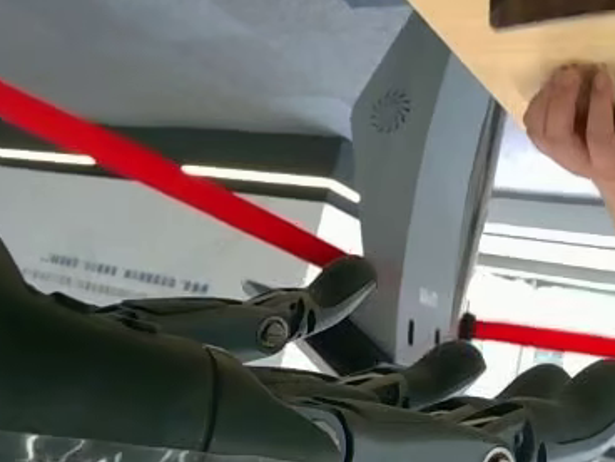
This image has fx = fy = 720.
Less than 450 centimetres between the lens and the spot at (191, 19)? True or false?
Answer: True
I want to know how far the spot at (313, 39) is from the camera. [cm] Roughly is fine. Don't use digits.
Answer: Two hundred forty-two centimetres
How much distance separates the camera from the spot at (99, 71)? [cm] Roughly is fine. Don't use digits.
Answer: Three hundred forty-four centimetres
